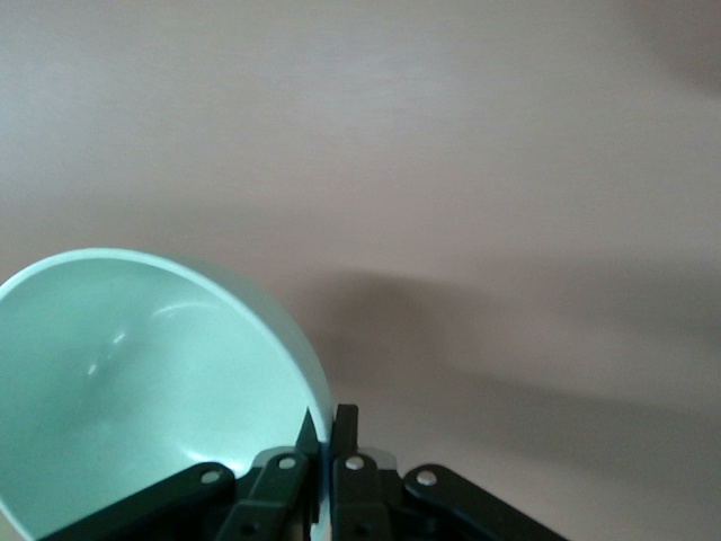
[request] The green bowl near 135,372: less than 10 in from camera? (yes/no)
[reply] yes
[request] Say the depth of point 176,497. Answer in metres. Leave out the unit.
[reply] 0.102
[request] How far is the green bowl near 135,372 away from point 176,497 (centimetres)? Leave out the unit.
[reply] 8.7
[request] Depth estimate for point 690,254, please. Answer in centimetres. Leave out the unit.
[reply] 13.6
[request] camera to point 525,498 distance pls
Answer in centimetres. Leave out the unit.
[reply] 17.0
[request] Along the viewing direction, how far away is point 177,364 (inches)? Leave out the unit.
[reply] 6.9
